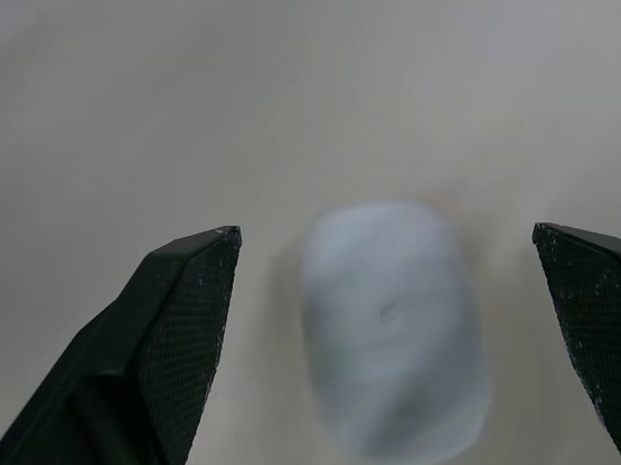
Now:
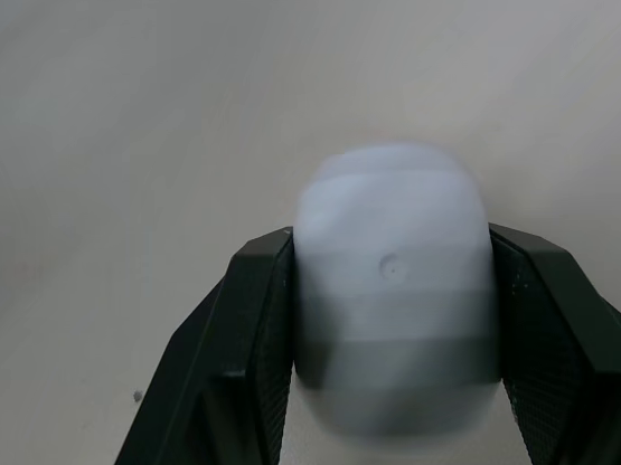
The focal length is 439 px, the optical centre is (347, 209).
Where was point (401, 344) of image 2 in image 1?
[408, 380]
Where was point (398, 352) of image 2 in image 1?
[407, 386]
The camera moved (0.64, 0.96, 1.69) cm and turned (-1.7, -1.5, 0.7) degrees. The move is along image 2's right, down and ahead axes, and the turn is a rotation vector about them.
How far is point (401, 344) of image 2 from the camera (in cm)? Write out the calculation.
Same point in image 1: (408, 380)
Lens distortion: small
Corrected for the turn = (408, 380) rotated by (1.7, 1.5, -0.7) degrees = (421, 365)
Disparity in y = 365 - 344 = 21 px
Pixels from centre = 365 - 209 = 156 px
Depth = (focal length × move down - pixels from centre × move ahead) / disparity = (439 × 0.96 - 156 × 1.69) / 21 = (421.44 - 263.64) / 21 = 157.8 / 21 = 7.5 cm
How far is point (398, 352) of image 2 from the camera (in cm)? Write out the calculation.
Same point in image 1: (407, 386)
Lens distortion: small
Corrected for the turn = (407, 386) rotated by (1.7, 1.5, -0.7) degrees = (420, 371)
Disparity in x = 420 - 398 = 22 px
Pixels from centre = 420 - 347 = 73 px
Depth = (focal length × move right - pixels from centre × move ahead) / disparity = (439 × 0.64 - 73 × 1.69) / 22 = (280.96 - 123.37) / 22 = 157.59 / 22 = 7.2 cm
